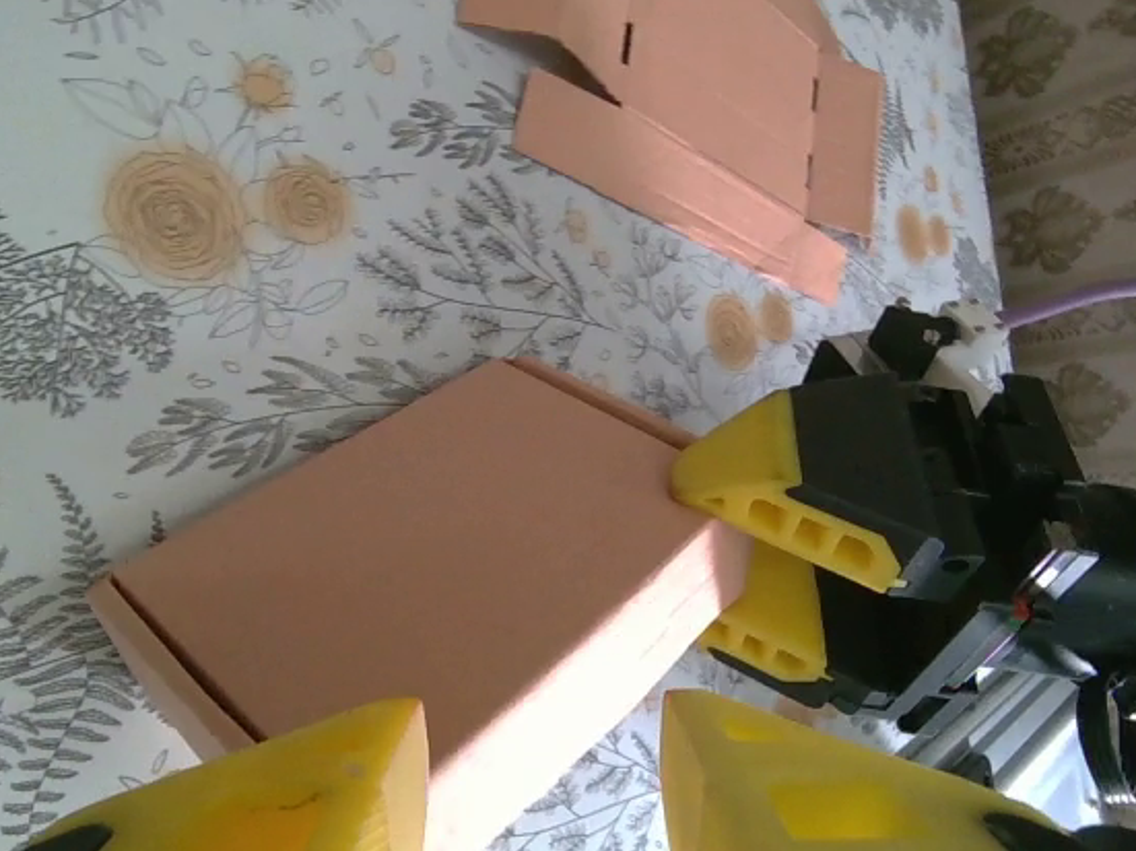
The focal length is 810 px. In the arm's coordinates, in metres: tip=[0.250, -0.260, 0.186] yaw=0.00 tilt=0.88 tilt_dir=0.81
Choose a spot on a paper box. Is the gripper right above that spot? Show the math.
Paper box: at (442, 584)
Spot straight below the gripper: (214, 650)
Error right in the image ~ 0.049 m
Error up in the image ~ 0.014 m
Image right, in the arm's axes = (cos(yaw), sin(yaw)) = (cos(0.00), sin(0.00)) = (1.000, 0.000)
Image up, in the arm's axes = (-sin(yaw), cos(yaw)) = (0.000, 1.000)
Move = error right * image right + error up * image up = 0.049 * (1.000, 0.000) + 0.014 * (0.000, 1.000) = (0.049, 0.014) m
Target = tip + move = (0.250, -0.260) + (0.049, 0.014) = (0.299, -0.246) m
Length of the move = sqrt(0.049**2 + 0.014**2) = 0.051 m
Lined up (within 0.02 m)? 0.051 >= 0.02, so no
